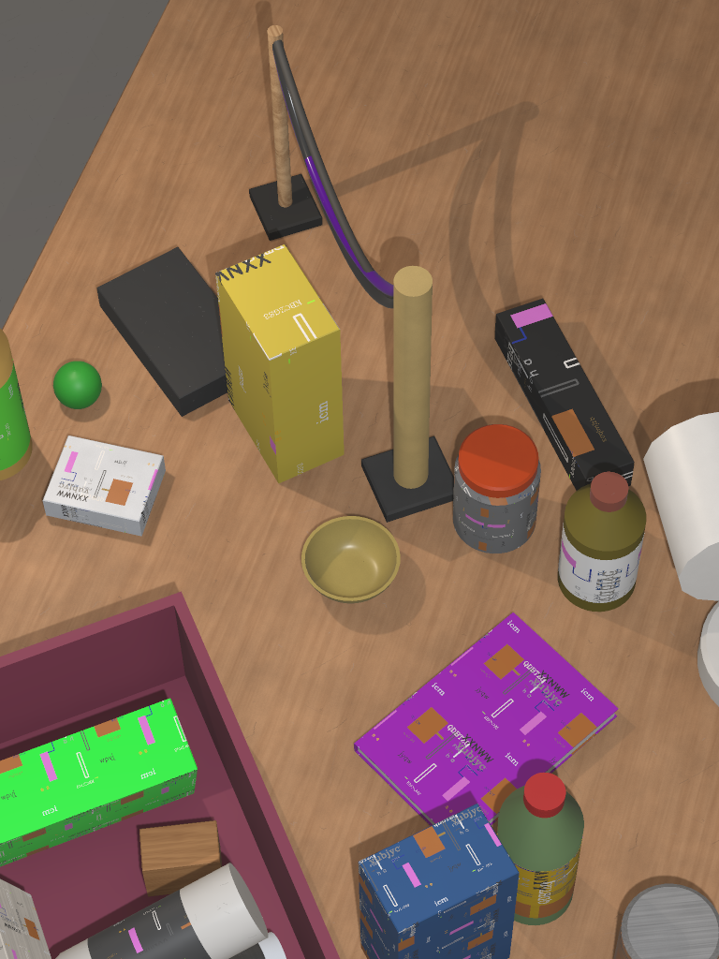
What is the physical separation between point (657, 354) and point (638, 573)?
9.07 inches

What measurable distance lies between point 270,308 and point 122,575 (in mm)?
268

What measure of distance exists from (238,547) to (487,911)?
0.446 metres

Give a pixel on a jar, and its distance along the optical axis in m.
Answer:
(496,489), 1.913 m

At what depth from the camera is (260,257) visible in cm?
193.9

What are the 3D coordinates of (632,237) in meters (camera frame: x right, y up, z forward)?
(0.254, 0.225, 2.182)

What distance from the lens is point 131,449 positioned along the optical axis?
2.030 meters

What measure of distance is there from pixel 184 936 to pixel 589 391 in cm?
64.0

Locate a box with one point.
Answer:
[561,394]

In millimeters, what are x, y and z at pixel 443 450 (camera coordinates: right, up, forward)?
(73, 25, 2056)

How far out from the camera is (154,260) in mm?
2137

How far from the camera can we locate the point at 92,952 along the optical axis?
1668 mm

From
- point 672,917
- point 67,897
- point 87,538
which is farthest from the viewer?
point 87,538

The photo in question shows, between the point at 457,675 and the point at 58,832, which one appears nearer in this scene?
the point at 58,832

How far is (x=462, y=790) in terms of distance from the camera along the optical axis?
1.863 m

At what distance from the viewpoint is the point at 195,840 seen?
1.799m

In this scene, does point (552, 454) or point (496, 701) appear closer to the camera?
point (496, 701)

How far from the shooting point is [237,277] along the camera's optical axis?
192.8 centimetres

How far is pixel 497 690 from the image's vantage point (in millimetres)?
1911
